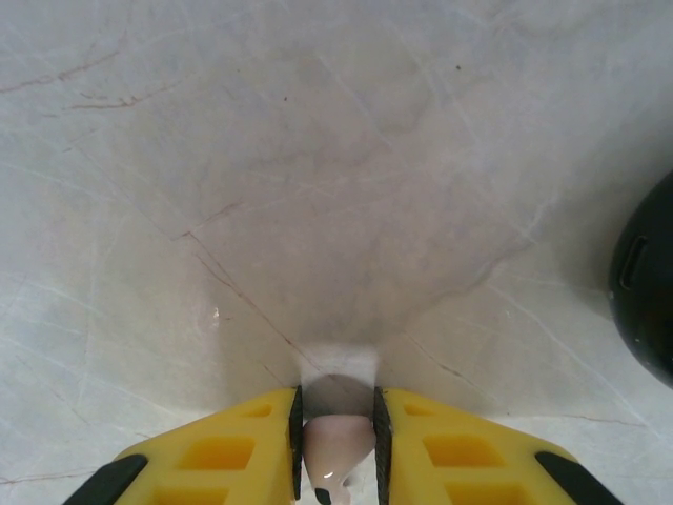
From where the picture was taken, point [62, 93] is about 6.6 cm away.
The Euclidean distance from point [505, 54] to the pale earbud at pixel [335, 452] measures 8.0 cm.
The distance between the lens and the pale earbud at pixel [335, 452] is 8.7 cm.
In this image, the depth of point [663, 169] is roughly 6.8 cm.
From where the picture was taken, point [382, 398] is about 8.1 cm away.
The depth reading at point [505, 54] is 6.2 cm.
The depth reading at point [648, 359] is 6.8 cm.
